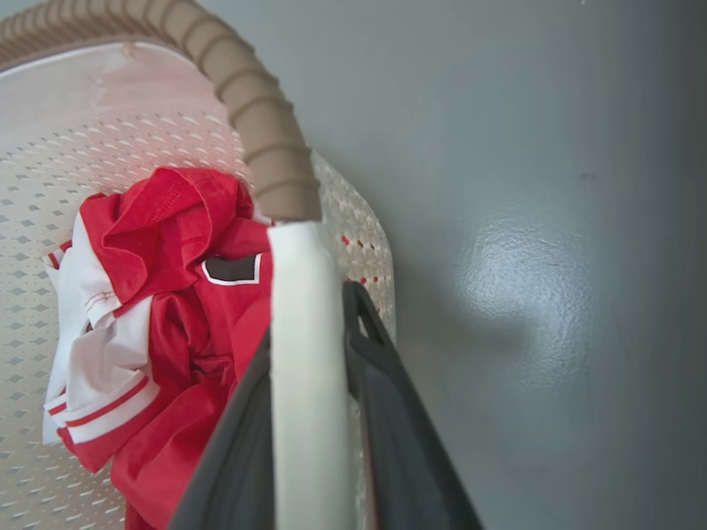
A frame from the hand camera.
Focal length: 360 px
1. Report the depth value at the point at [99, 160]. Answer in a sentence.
The z-distance from the camera to the point at [99, 160] is 18 cm.
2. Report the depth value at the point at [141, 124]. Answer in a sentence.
The z-distance from the camera to the point at [141, 124] is 16 cm.
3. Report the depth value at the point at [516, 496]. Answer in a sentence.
The z-distance from the camera to the point at [516, 496] is 22 cm.
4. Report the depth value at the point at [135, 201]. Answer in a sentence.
The z-distance from the camera to the point at [135, 201] is 19 cm.
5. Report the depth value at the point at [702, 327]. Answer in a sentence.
The z-distance from the camera to the point at [702, 327] is 20 cm.
